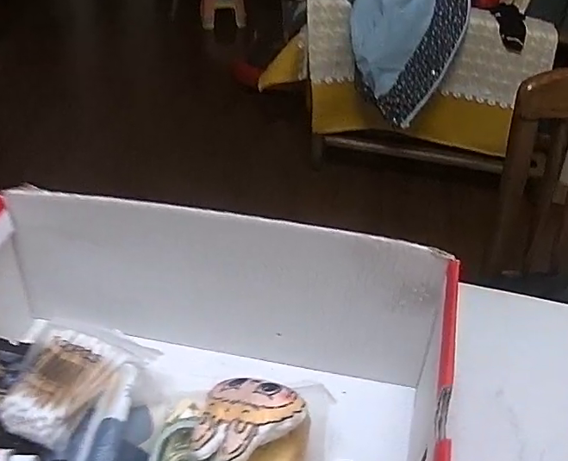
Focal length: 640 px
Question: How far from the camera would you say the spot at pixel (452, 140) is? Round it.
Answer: about 184 cm

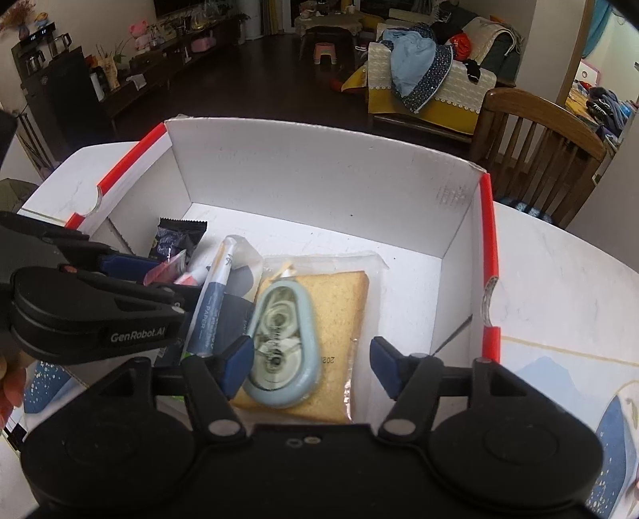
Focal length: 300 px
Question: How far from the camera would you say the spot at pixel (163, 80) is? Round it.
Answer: about 219 cm

